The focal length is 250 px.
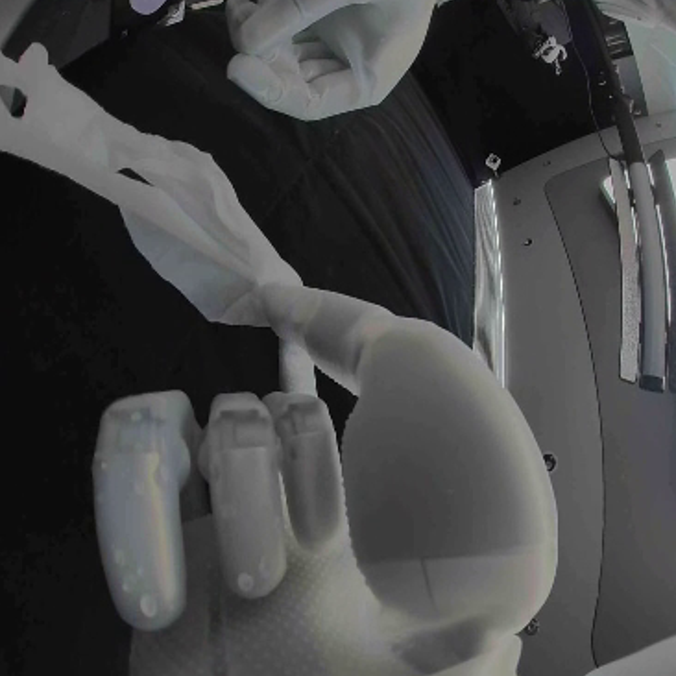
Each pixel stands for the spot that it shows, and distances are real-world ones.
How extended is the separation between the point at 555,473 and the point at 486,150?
8.391 feet

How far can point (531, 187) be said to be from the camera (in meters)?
1.816

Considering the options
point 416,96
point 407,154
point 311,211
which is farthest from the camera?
point 416,96

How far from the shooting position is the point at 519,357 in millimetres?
1319

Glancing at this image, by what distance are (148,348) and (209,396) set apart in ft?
0.471

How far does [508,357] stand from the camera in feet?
4.543

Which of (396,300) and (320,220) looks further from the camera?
(396,300)

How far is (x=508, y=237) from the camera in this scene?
5.967 ft

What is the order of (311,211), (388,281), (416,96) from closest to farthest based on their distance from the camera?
(311,211) < (388,281) < (416,96)

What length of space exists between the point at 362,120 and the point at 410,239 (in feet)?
1.786

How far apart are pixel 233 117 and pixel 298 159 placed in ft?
0.787

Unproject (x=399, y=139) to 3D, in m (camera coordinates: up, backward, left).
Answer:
(0.981, -1.336, -0.368)

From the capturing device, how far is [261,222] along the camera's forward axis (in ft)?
2.078

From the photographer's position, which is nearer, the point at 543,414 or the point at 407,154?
the point at 543,414

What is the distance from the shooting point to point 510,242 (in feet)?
5.832

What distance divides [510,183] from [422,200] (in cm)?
159.1

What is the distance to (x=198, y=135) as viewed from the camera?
20.41 inches

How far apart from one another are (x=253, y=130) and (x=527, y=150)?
2.788 metres

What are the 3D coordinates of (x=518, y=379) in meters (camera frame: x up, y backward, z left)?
(-0.179, -1.266, -1.093)

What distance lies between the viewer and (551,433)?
96.9cm

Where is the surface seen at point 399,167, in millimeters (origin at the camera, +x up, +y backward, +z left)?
(773, -1265, -338)

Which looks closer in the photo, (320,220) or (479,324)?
(320,220)

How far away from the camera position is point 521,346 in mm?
1336
